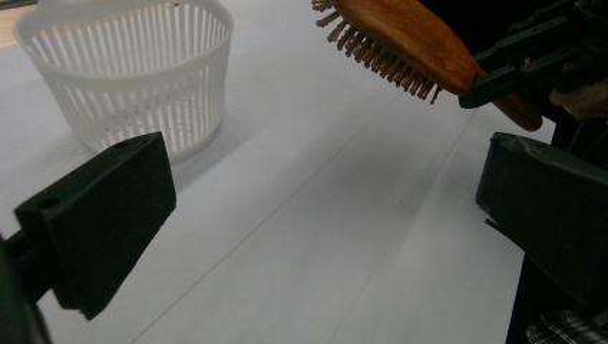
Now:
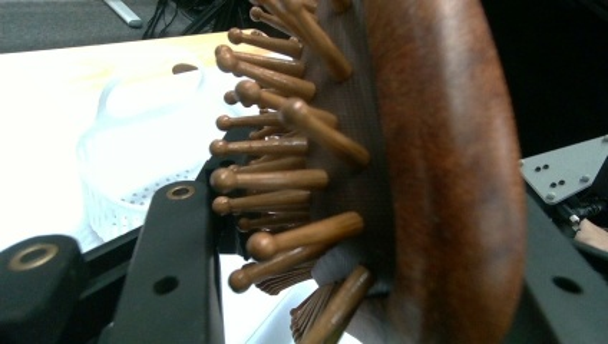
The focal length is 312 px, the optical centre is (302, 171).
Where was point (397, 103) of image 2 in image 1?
moved
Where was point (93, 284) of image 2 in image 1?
on the gripper
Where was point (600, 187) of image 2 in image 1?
out of view
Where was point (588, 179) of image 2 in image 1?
out of view
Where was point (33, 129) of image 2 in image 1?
[27, 64]
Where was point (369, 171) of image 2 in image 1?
moved
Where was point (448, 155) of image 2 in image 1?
moved
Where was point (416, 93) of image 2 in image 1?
moved
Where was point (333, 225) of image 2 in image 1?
moved
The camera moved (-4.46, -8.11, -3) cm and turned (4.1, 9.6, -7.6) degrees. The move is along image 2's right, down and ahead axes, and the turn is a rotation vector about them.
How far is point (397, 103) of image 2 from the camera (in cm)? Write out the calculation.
Same point in image 1: it moved, so can't triangulate
Depth ≈ 5.1 cm
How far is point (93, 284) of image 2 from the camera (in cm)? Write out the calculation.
Same point in image 1: it moves with the camera, so can't triangulate
Depth ≈ 6.8 cm
